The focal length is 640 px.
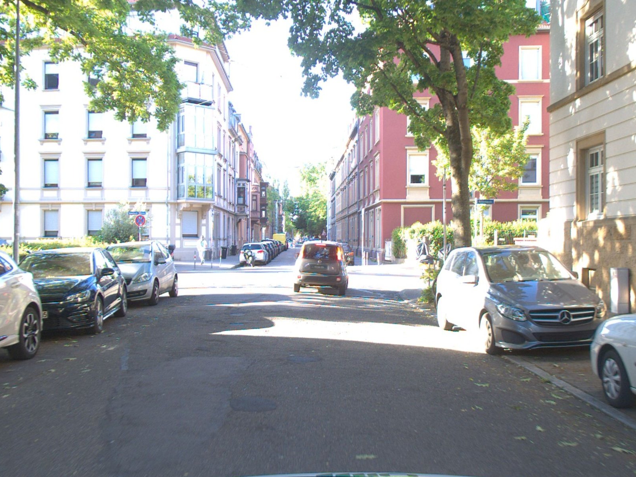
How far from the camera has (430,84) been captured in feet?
53.1

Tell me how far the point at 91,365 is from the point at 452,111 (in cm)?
1229

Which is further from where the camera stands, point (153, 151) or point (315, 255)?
point (153, 151)

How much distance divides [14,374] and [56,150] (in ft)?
136

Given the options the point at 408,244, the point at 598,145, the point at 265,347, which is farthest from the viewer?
the point at 408,244

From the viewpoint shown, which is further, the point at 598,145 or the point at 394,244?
the point at 394,244

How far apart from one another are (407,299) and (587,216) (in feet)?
17.5

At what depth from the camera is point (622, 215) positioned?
14.1m

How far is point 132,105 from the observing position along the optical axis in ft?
81.7

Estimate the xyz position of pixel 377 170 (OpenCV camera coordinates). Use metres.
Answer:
(4.30, -4.67, 46.12)

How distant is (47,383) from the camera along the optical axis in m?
7.13

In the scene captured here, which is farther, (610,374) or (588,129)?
(588,129)

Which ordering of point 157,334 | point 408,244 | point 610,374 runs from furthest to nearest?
point 408,244 > point 157,334 > point 610,374

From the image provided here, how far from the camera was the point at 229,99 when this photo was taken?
191 ft

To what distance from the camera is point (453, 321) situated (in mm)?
12180

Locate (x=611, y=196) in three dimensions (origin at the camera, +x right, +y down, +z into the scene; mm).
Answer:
(6728, -914, 14576)

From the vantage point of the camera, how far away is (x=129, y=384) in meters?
6.81

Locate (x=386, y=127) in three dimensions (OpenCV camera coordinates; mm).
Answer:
(4563, -7044, 42476)

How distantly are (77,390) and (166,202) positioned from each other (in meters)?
38.7

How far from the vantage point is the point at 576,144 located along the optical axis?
16360mm

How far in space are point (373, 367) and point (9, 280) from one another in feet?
15.7

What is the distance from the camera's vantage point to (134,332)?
11067 millimetres

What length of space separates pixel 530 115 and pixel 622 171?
2896cm
